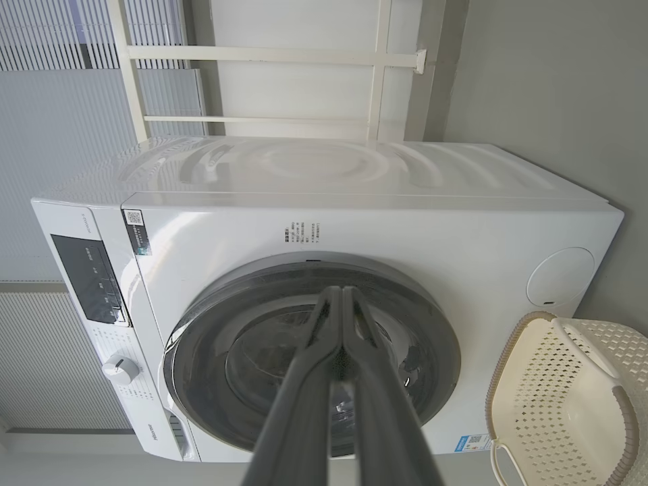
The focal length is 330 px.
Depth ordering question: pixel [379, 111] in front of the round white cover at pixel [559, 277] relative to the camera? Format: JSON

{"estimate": false}

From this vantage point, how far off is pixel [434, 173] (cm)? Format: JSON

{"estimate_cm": 49.2}

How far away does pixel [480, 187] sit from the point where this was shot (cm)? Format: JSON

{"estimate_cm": 44.9}

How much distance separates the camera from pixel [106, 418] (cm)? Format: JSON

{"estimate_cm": 147.8}

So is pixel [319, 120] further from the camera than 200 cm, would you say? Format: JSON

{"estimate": false}

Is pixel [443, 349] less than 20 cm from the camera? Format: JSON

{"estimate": false}

